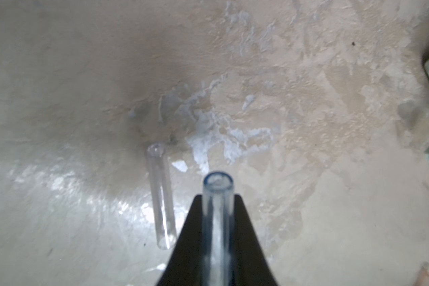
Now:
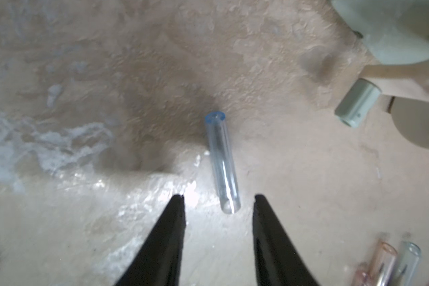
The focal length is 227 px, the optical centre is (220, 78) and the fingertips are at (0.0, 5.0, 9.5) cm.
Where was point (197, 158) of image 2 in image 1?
[320, 170]
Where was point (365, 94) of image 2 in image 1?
out of view
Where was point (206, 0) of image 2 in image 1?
[352, 54]
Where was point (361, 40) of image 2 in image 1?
out of view
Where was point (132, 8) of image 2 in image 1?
[310, 50]
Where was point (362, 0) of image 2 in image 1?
out of view
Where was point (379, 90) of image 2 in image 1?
out of view
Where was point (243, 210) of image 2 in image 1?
[339, 220]
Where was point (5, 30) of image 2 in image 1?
[234, 50]
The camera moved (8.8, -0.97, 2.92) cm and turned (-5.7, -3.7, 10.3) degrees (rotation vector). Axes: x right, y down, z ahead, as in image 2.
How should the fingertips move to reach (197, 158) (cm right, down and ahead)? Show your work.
Match in image 1: (320, 170)
Lens distortion: small
With the camera's turn undone = (320, 170) rotated by (5.7, 3.7, -10.3) degrees = (348, 127)
Disparity in x = 348 - 197 = 151 px
Pixels from centre = 348 - 220 = 128 px
Depth = (focal length × move right - pixels from centre × move ahead) / disparity = (227 × 8.8 - 128 × 2.92) / 151 = (1997.6 - 373.76) / 151 = 1623.84 / 151 = 10.8 cm
Right of the camera ≈ -1.1 cm
Down from the camera ≈ 3.6 cm
Offset = (right, down, depth) - fingertips = (-1.1, 3.6, 10.8) - (0.0, 5.0, 9.5) = (-1.1, -1.4, 1.3) cm
Between the fingers? no
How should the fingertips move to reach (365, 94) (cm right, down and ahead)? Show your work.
Match in image 1: out of view, so can't triangulate
Depth ≈ 9.8 cm
Right of the camera = (x - centre x) × depth / focal length = (365 - 220) × 9.8 / 227 = 6.3 cm
Down from the camera = (y - centre y) × depth / focal length = (94 - 78) × 9.8 / 227 = 0.7 cm
Offset = (right, down, depth) - fingertips = (6.3, 0.7, 9.8) - (0.0, 5.0, 9.5) = (6.3, -4.3, 0.3) cm
Between the fingers? no
